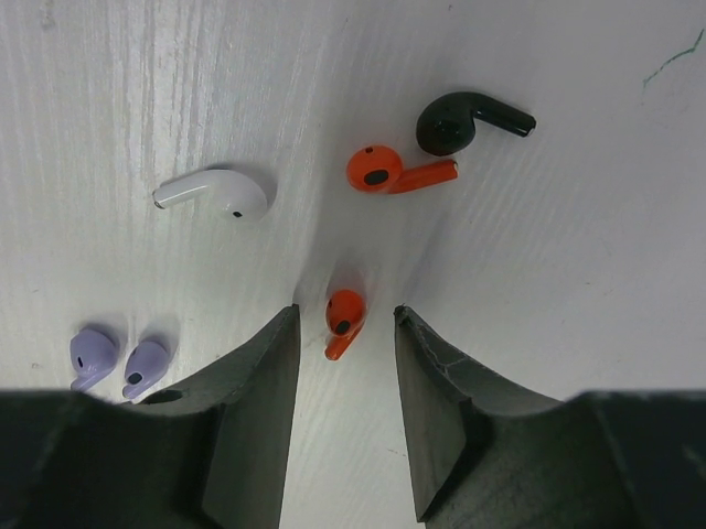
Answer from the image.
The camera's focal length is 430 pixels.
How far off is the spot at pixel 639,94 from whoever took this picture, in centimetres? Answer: Close to 11.8 cm.
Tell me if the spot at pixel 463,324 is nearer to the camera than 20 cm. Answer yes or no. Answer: Yes.
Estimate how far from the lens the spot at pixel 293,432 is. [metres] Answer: Close to 0.188 m.
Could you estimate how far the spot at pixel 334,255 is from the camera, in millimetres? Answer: Looks like 142 mm.
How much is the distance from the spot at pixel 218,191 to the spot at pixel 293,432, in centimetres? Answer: About 11.5 cm, straight-line.
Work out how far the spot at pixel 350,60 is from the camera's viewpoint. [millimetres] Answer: About 112 mm from the camera.
